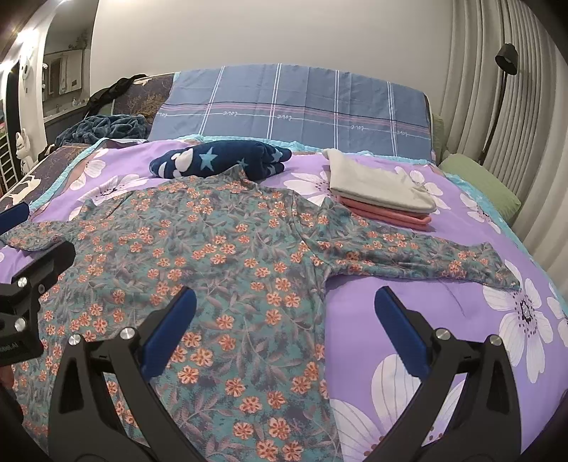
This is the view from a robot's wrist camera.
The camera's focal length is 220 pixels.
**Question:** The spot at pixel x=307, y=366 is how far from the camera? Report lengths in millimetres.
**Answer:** 177 mm.

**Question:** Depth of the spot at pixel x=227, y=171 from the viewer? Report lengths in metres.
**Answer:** 0.456 m.

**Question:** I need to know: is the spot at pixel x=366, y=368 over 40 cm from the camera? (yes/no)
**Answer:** No.

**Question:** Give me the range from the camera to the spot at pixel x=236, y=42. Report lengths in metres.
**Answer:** 0.938 m.

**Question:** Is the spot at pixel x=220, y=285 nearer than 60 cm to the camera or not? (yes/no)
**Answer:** Yes.

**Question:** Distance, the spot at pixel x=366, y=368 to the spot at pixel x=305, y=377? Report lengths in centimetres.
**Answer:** 6.2 cm.

